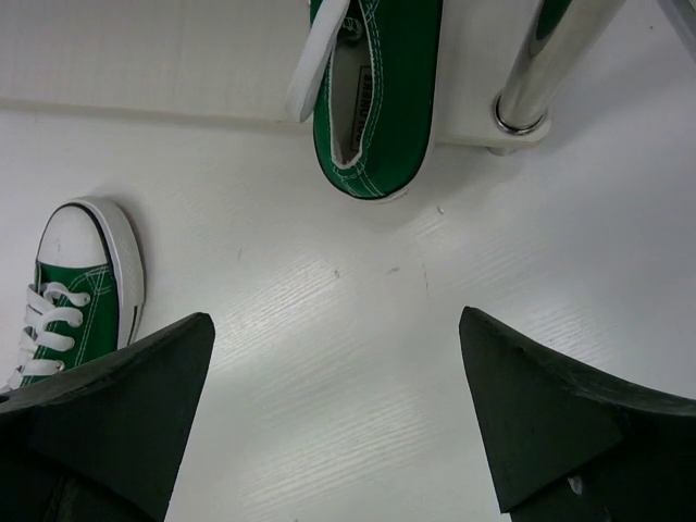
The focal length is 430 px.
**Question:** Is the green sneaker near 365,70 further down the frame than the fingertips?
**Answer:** No.

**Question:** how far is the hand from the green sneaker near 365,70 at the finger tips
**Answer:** The gap is 0.13m.

